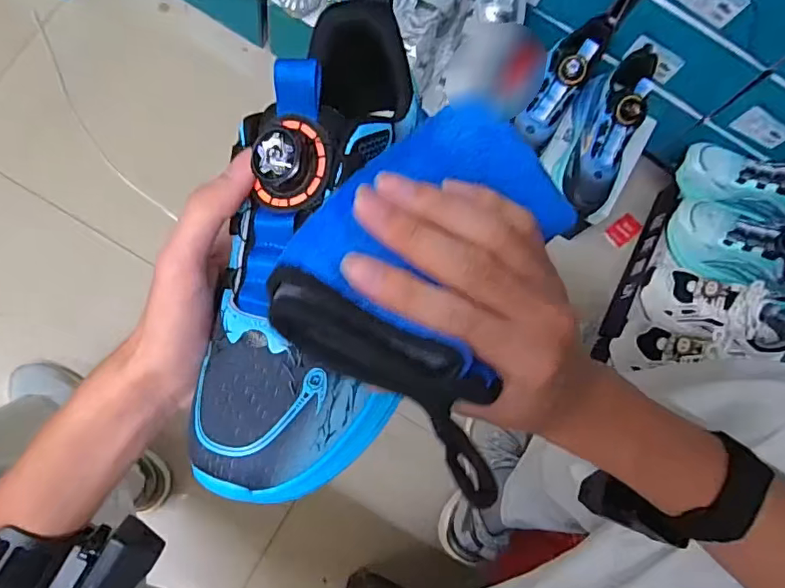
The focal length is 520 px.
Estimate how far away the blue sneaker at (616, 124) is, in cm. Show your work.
Opposite edges: (650, 45), (575, 210)
Physical span across the view ≈ 28.3 cm
Span in the image = √((650 - 575)² + (210 - 45)²) = 181 px
Distance = focal length · physical span / span in the image = 520 · 28.3 / 181 = 81.3 cm
